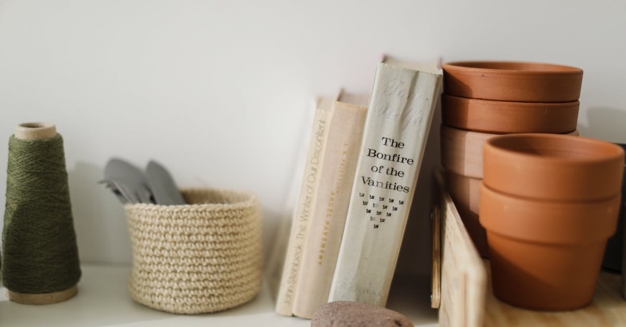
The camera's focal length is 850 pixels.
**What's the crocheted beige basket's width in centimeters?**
Around 12.6 cm.

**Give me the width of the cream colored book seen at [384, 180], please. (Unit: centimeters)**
Around 5.6 cm.

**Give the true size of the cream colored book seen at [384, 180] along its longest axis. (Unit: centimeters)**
Around 22.9 cm.

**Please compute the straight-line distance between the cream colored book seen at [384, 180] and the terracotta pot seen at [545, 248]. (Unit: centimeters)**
Around 16.7 cm.

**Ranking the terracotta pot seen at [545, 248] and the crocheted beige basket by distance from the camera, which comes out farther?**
The crocheted beige basket.

